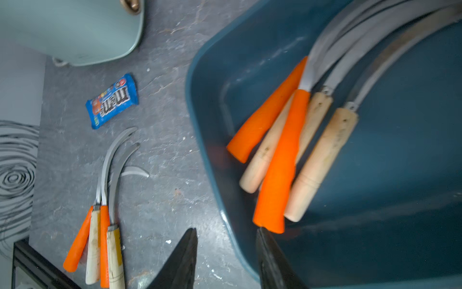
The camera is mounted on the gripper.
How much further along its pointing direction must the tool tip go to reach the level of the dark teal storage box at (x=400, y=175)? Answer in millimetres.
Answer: 74mm
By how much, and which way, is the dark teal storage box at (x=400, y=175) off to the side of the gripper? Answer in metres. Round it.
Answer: 0.18m right
